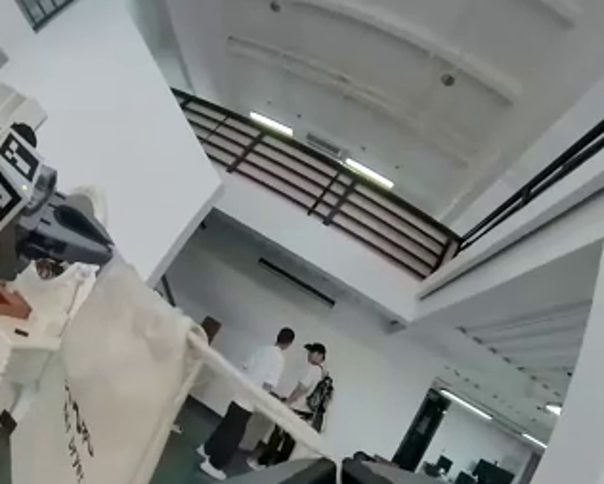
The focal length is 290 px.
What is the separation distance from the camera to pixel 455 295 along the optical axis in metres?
2.03

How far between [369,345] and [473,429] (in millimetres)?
2838

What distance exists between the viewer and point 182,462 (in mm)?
2103

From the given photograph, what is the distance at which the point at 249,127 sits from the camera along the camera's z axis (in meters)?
3.98

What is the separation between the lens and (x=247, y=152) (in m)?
3.81

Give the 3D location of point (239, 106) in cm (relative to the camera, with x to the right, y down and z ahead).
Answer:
(-155.6, -338.5, 728.7)

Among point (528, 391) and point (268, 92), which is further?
point (268, 92)

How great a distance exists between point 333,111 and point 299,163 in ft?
9.64

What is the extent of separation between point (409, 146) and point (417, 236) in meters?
2.95

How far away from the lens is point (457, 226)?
5261mm

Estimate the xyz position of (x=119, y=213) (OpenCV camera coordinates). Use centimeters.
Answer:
(-111.2, -21.6, 171.3)

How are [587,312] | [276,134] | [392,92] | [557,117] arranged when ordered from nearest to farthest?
[587,312] < [557,117] < [276,134] < [392,92]

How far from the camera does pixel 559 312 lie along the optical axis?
160.1cm

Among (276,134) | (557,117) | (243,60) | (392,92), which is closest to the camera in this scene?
(557,117)

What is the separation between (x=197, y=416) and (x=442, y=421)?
410.4 centimetres

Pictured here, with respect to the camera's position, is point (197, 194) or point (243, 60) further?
point (243, 60)

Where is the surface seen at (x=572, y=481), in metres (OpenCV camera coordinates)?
(0.677, 0.557, 0.373)

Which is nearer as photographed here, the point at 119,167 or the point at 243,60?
the point at 119,167

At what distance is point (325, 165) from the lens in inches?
146.26

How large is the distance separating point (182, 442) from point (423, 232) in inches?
141.52

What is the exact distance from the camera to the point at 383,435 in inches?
134.95

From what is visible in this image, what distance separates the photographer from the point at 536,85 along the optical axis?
3.11 meters

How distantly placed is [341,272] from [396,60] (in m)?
3.71
